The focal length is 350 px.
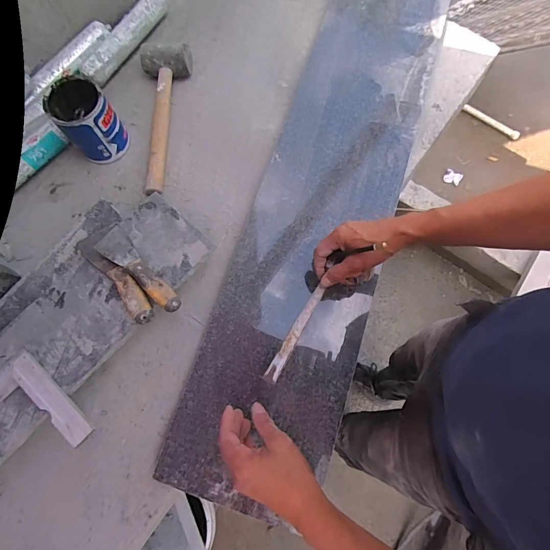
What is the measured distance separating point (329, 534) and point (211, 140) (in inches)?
27.11

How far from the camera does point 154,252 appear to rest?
57.8cm

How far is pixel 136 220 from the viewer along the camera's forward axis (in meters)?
0.591

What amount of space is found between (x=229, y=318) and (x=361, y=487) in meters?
1.004

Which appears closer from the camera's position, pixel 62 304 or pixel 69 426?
pixel 69 426

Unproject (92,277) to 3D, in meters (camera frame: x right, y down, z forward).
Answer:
(-0.297, 0.004, 0.564)

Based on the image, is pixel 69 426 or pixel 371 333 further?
pixel 371 333

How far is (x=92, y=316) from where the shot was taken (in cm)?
54.9

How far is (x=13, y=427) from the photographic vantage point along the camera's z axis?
51.0cm

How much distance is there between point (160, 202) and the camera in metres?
0.598

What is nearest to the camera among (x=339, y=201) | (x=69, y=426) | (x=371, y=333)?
(x=69, y=426)

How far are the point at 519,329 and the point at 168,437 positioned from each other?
50.6 centimetres

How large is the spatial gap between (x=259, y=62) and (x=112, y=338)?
26.45 inches

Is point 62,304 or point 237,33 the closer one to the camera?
point 62,304

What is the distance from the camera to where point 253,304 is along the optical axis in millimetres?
612

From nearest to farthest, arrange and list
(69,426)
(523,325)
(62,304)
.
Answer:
(523,325) < (69,426) < (62,304)

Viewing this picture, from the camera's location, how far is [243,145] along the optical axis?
731mm

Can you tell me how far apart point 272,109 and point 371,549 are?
2.483 ft

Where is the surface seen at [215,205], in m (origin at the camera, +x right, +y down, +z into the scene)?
(-0.118, -0.137, 0.686)

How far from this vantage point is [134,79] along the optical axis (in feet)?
2.534

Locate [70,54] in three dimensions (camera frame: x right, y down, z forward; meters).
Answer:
(-0.437, -0.472, 0.743)

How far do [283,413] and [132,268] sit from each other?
336mm

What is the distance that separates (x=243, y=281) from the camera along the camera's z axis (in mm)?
622
